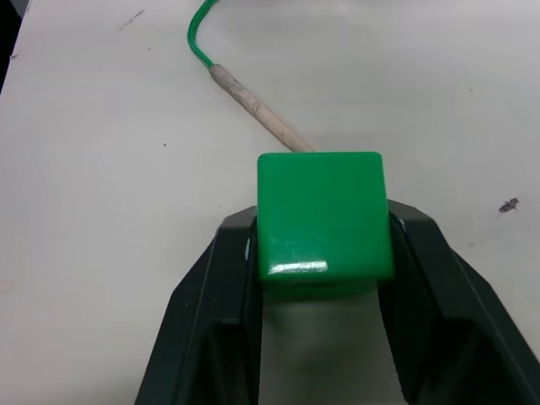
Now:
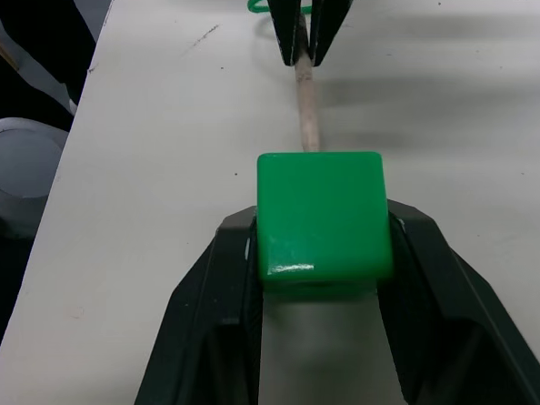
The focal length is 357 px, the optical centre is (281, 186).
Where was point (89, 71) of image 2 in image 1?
[12, 57]
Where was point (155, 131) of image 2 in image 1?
[87, 113]
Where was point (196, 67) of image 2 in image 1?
[128, 50]
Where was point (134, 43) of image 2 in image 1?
[60, 29]
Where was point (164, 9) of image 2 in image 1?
out of view
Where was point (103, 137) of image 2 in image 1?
[31, 123]
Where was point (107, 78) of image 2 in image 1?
[33, 64]
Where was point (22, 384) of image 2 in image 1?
out of view
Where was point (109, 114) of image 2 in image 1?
[37, 99]
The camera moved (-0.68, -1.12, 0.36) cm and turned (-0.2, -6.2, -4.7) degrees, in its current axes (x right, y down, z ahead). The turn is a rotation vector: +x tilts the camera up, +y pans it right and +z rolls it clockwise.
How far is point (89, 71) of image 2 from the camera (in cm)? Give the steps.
Same point in image 1: (12, 57)
Lens distortion: small
Without the rotation = (12, 57) rotated by (0.2, 6.2, 4.7) degrees = (78, 46)
Parallax in y = 46 - 71 = -25 px
Pixels from centre = 46 - 186 = -140 px
Depth = (focal length × move down - pixels from centre × move ahead) / parallax = (357 × (-1.12) - (-140) × 0.36) / (-25) = (-399.84 - (-50.4)) / (-25) = -349.44 / (-25) = 14.0 cm
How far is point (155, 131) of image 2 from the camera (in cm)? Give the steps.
Same point in image 1: (87, 113)
Lens distortion: small
Without the rotation = (87, 113) rotated by (0.2, 6.2, 4.7) degrees = (140, 102)
Parallax in y = 102 - 131 = -29 px
Pixels from centre = 102 - 186 = -84 px
Depth = (focal length × move down - pixels from centre × move ahead) / parallax = (357 × (-1.12) - (-84) × 0.36) / (-29) = (-399.84 - (-30.24)) / (-29) = -369.6 / (-29) = 12.7 cm
